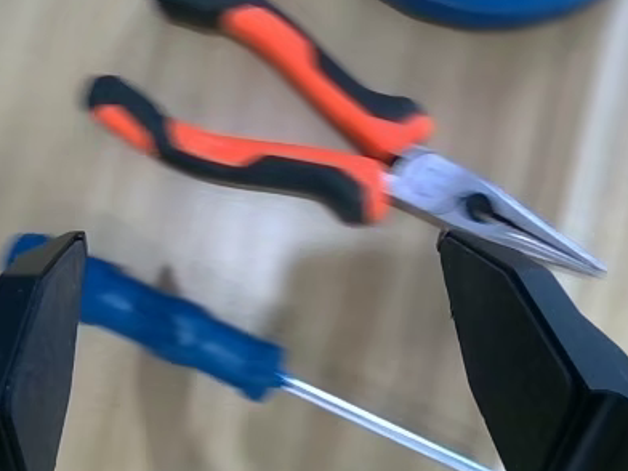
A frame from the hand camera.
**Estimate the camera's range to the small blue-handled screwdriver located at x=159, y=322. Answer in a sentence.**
The z-distance from the camera to the small blue-handled screwdriver located at x=159, y=322 is 7.4in.

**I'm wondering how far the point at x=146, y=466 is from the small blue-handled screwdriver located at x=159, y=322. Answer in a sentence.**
Taking depth into account, the small blue-handled screwdriver located at x=159, y=322 and the point at x=146, y=466 are 1.9in apart.

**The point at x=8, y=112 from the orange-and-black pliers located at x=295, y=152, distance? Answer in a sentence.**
Between the point at x=8, y=112 and the orange-and-black pliers located at x=295, y=152, the distance is 3.8in.

